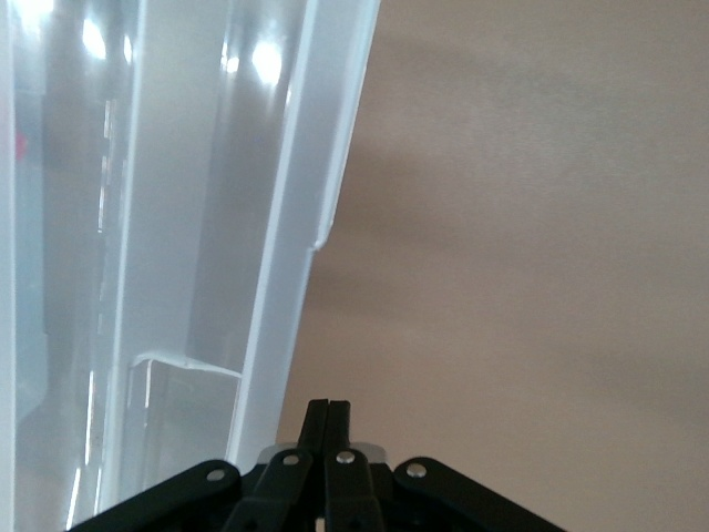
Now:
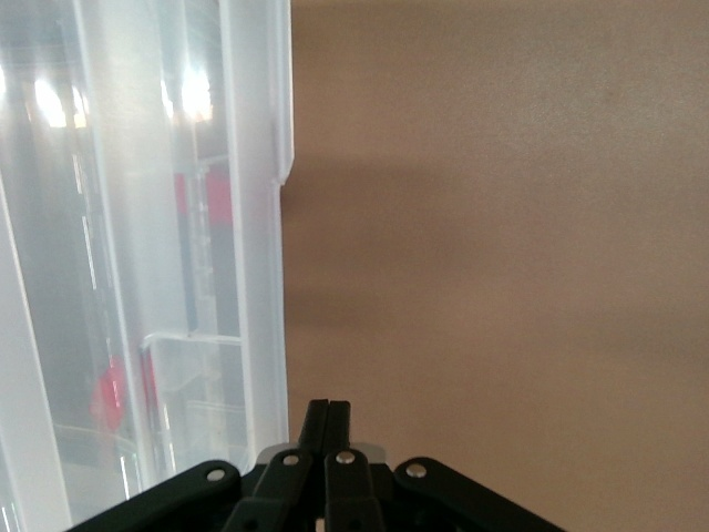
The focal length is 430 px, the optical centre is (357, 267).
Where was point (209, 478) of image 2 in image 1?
on the gripper
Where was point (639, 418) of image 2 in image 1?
[362, 400]
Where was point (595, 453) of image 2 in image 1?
hidden
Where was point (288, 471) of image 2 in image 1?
on the gripper
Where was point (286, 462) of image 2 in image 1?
on the gripper
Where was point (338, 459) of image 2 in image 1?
on the gripper
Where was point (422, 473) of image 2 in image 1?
on the gripper
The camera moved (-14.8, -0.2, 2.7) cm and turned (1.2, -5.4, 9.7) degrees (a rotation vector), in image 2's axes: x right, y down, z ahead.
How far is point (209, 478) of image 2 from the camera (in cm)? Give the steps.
Match in image 1: it moves with the camera, so can't triangulate
Estimated depth ≈ 10.7 cm
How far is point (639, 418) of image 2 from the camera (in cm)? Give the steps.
Match in image 1: (362, 400)
Lens distortion: small
Corrected for the turn = (362, 400) rotated by (-1.2, 5.4, -9.7) degrees = (426, 405)
Shift in x = 426 - 639 = -213 px
Pixels from centre = 426 - 357 = 69 px
Depth = (focal length * move right - pixels from centre * move ahead) / shift = (430 * (-14.8) - 69 * 2.7) / (-213) = (-6364 - 186.3) / (-213) = -6550.3 / (-213) = 30.8 cm
